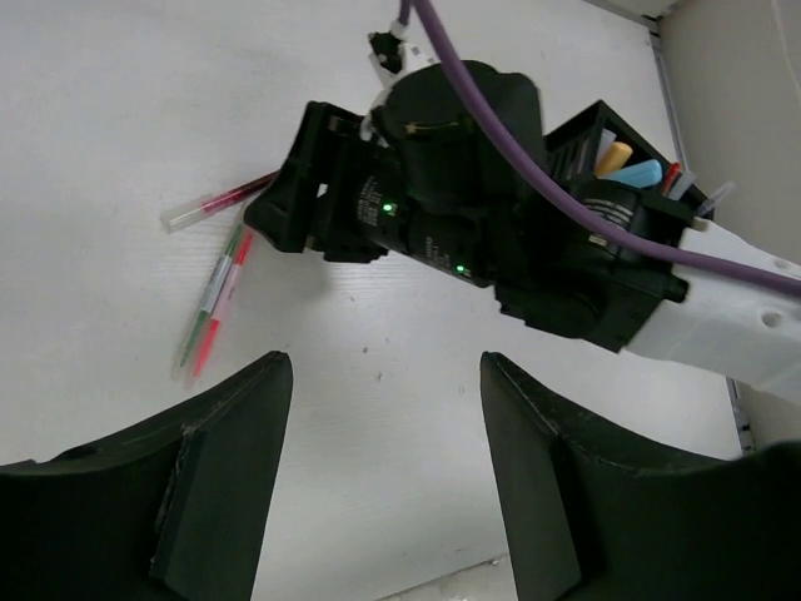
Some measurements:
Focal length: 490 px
Prompt: If this photo were flipped left to right, would the pink pen at (184, 215) appear to the left or right of the blue pen at (643, 174)?
Response: right

Prompt: Numbering them 1 and 2 from the right in this photo, which gets number 1, the blue pen at (643, 174) or the pink pen at (184, 215)?
Response: the blue pen

